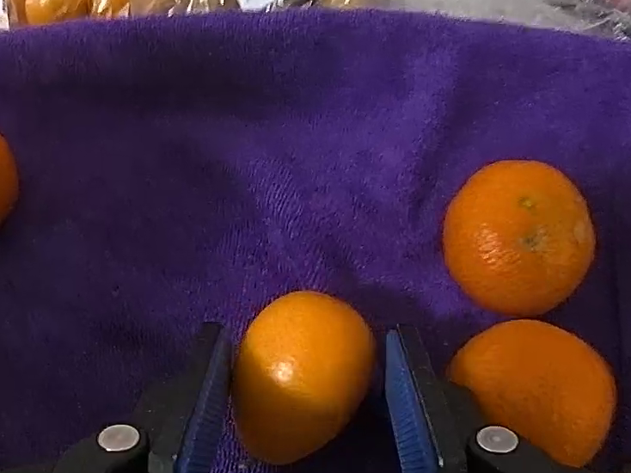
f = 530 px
**Question:** To be centred horizontally in the shot, must the towel located at x=213, y=164 move to the right or to the left?
**Answer:** right

**Question:** Is the oval orange fruit located at x=304, y=362 narrow enough to go between the gripper's fingers at their full opening of 10 mm?
**Answer:** No.

**Question:** Where the oval orange fruit located at x=304, y=362 currently is, that's where the towel located at x=213, y=164 should go; what's the move in the camera's left/right, up/down and forward/back directions? Report lengths in mm. Positive means left and up and forward.
**Answer:** (-30, -44, -71)

